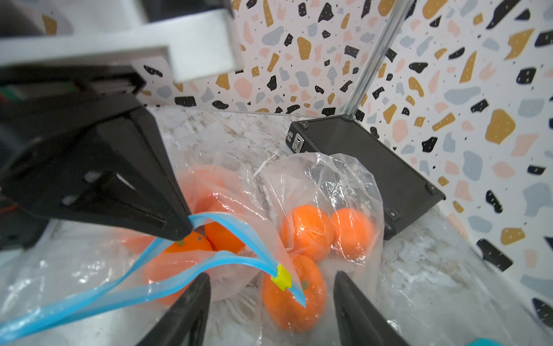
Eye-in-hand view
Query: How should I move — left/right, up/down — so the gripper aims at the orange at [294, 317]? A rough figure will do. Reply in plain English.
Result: 2 centimetres to the right and 13 centimetres down, then it's aligned.
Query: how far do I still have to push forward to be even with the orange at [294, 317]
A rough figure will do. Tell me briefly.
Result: Still 6 centimetres.
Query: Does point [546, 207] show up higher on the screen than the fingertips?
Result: Yes.
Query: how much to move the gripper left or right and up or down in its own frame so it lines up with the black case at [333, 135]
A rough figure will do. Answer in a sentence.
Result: To line the gripper up with the black case at [333, 135] in its own frame, it should move 14 centimetres to the right and 5 centimetres down.
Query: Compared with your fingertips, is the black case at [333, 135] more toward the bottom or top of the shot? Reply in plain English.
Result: The black case at [333, 135] is closer to the top edge than the fingertips.
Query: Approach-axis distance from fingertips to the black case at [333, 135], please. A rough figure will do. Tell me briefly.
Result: About 39 centimetres, forward only.
